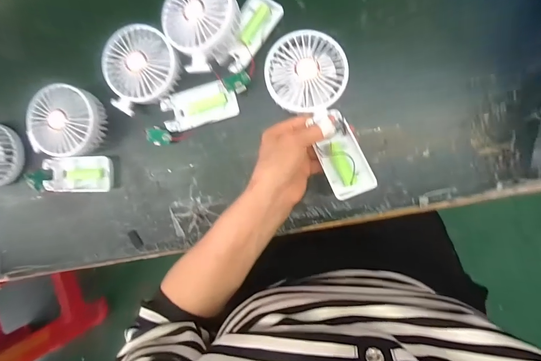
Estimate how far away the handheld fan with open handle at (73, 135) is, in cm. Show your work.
Edge pixels: (69, 84), (69, 192)
Real size: about 13.5 cm
Apparent size = 192 - 84 = 108 px
Focal length: about 290 px
Distance = focal length * real size / apparent size = 290 * 13.5 / 108 = 36.2 cm
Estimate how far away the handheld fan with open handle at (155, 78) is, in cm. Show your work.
Edge pixels: (104, 47), (238, 114)
Real size: about 18.4 cm
Apparent size = sqrt((238 - 104)^2 + (114 - 47)^2) = 150 px
Distance = focal length * real size / apparent size = 290 * 18.4 / 150 = 35.6 cm
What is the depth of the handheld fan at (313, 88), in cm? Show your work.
Edge pixels: (297, 30), (339, 200)
Real size: about 18.9 cm
Apparent size = sqrt((339 - 297)^2 + (200 - 30)^2) = 175 px
Distance = focal length * real size / apparent size = 290 * 18.9 / 175 = 31.3 cm
